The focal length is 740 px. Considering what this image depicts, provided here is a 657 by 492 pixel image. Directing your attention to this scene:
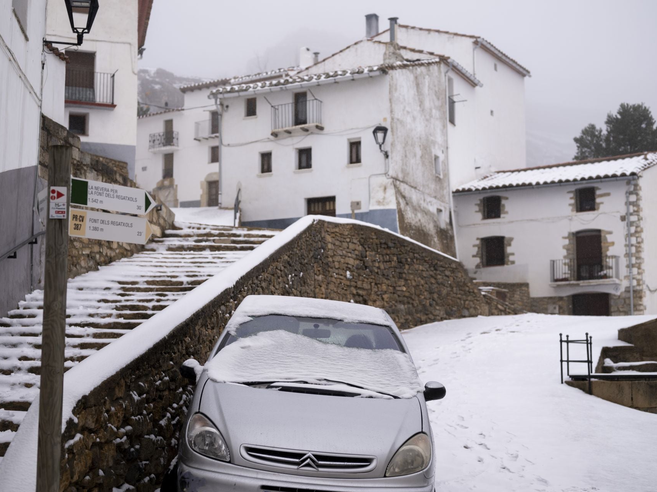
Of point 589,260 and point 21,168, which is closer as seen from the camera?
point 21,168

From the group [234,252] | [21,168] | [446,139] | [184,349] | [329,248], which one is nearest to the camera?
[184,349]

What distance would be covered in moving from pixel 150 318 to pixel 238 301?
2242 millimetres

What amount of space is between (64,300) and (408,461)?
2.20 metres

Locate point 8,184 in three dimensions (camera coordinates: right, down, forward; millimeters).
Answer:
(-3599, -694, 8231)

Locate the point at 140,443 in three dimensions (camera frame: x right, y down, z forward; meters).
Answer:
(-1.48, 1.56, 5.80)

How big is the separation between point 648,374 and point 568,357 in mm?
1099

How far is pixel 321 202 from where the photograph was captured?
25890 mm

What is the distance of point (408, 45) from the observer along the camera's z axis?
106 ft

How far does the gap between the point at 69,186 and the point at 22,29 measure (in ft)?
19.0

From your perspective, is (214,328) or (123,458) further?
(214,328)

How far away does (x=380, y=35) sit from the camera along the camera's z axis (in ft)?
103

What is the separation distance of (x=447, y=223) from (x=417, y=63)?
6.36 metres

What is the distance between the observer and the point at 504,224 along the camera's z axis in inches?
1157

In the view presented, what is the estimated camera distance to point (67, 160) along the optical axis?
4016 millimetres

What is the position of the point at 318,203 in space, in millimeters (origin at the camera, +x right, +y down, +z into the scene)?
(-367, -1508, 25919)

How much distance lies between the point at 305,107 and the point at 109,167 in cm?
1545

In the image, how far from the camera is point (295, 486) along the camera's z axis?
4.17 m

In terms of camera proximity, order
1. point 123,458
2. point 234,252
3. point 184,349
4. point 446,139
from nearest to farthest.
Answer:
1. point 123,458
2. point 184,349
3. point 234,252
4. point 446,139

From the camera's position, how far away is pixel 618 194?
27525 mm

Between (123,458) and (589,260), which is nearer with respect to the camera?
(123,458)

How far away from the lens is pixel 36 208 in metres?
9.38

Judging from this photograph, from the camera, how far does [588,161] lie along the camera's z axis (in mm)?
29754
